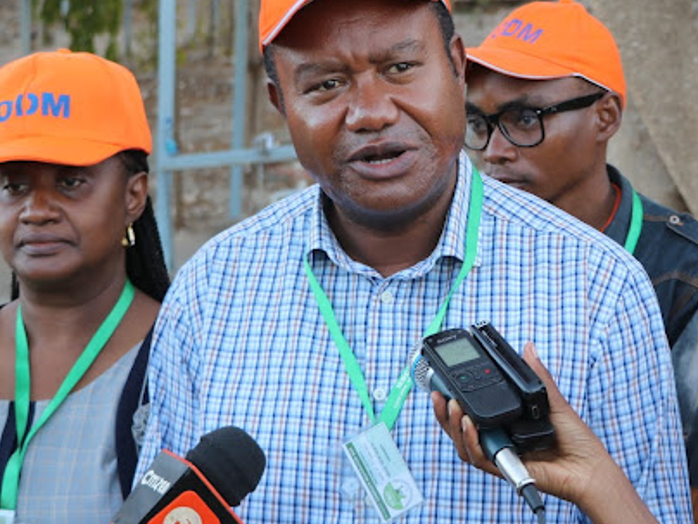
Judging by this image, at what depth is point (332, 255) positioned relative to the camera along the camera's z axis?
7.76ft

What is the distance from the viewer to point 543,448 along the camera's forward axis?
6.46 ft

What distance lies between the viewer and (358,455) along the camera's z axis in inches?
86.6

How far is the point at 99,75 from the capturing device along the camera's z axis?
9.92 feet

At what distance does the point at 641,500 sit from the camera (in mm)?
2062

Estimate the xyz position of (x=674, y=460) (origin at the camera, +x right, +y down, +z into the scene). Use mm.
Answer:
(539, 330, 2251)

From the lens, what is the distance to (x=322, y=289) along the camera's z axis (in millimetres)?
2366

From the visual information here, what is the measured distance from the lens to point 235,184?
41.3 ft

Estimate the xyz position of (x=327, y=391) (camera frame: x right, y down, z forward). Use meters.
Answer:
(-0.03, 0.21, 2.28)

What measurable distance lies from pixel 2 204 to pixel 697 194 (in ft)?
8.14

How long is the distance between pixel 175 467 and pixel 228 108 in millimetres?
19469

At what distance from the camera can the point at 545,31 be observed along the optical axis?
3.82 m

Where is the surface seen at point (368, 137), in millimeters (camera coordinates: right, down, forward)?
(32, -204, 2242)

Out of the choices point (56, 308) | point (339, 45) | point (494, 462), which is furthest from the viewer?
point (56, 308)

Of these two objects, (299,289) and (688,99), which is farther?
(688,99)

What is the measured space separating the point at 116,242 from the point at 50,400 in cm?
39

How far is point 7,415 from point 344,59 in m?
1.11

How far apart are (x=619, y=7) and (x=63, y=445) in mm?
2529

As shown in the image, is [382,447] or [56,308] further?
[56,308]

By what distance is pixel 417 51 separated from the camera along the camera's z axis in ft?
7.40

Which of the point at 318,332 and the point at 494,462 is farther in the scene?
the point at 318,332

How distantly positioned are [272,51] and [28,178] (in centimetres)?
91

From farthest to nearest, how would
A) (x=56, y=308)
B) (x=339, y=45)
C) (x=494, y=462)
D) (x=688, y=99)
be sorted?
(x=688, y=99) → (x=56, y=308) → (x=339, y=45) → (x=494, y=462)
